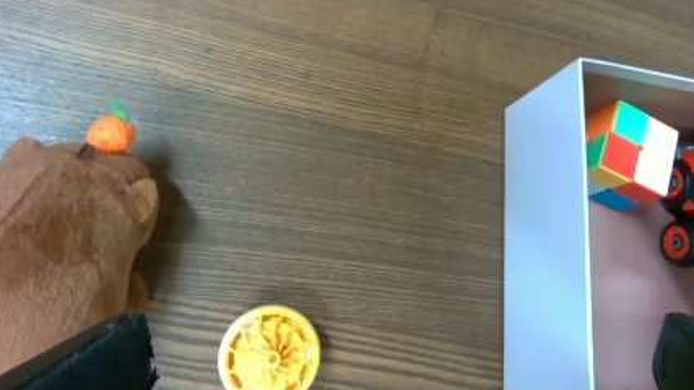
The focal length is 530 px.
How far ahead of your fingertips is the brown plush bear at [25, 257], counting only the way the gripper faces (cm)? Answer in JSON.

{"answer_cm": 9.2}

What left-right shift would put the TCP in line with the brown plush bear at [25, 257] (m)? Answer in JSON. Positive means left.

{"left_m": 0.147}

